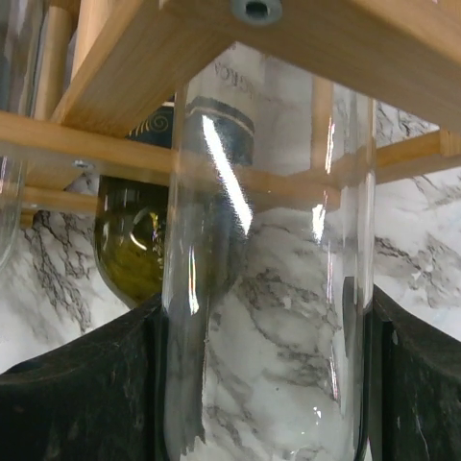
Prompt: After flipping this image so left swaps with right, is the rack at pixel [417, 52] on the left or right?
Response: left

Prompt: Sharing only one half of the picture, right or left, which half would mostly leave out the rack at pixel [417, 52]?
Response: left

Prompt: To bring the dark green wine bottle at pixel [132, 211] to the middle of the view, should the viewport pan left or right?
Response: left

